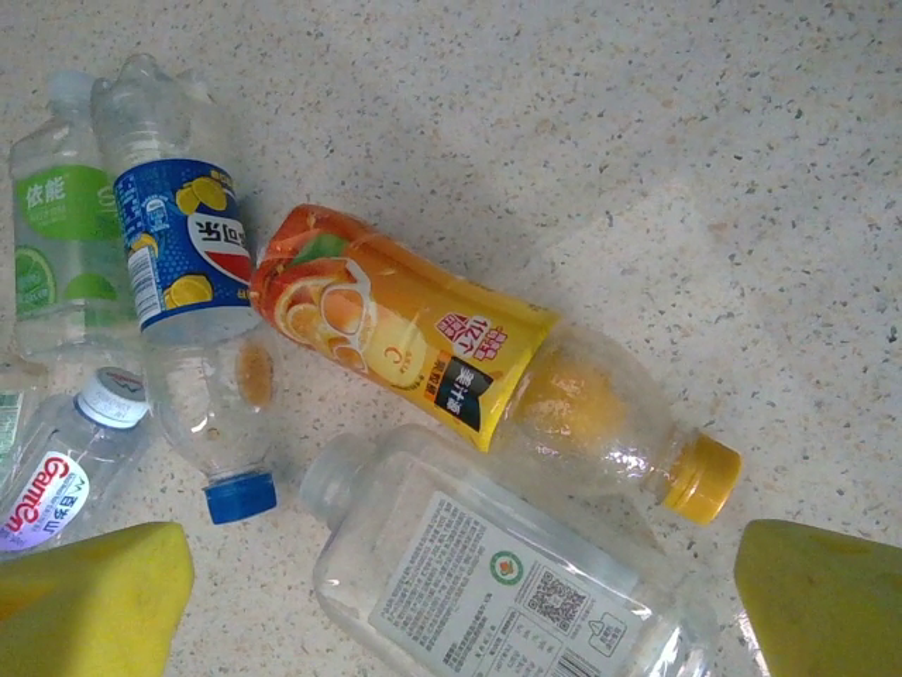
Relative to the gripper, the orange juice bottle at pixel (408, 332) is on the left.
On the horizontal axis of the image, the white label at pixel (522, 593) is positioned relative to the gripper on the right.
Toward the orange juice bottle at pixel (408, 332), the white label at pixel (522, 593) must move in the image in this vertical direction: up.
